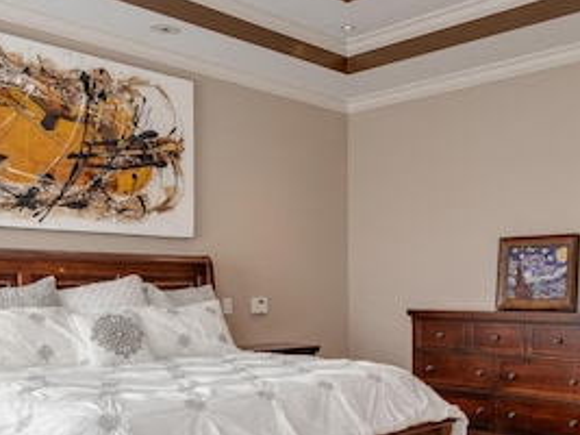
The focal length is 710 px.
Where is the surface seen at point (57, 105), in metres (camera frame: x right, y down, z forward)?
(-1.36, -0.66, 4.64)

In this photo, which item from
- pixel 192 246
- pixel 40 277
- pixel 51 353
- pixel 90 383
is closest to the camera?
pixel 90 383

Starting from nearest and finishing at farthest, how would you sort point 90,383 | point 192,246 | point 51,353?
1. point 90,383
2. point 51,353
3. point 192,246

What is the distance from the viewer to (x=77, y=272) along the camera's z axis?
14.9 feet

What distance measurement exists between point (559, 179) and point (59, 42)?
3.36 m

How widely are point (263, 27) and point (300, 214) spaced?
1613 mm

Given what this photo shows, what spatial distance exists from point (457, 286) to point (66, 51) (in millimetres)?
3124

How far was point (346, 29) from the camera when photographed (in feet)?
16.6

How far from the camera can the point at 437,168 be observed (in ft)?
18.5

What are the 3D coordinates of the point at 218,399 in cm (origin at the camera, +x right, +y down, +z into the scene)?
(-26, 69, 271)

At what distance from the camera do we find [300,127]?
236 inches

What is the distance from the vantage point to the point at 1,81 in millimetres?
4441

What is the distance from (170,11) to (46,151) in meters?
1.11

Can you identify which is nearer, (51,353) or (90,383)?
(90,383)

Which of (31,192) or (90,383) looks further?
(31,192)

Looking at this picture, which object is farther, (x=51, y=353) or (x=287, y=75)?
(x=287, y=75)

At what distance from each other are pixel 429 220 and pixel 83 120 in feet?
8.60

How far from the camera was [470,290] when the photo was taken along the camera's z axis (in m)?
5.28

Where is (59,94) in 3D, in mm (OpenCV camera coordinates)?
(-1347, -723, 4658)

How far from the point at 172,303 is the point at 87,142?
1132 millimetres

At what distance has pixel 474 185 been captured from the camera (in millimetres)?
5341

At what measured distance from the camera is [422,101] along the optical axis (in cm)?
580

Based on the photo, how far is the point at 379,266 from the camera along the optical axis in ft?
19.8
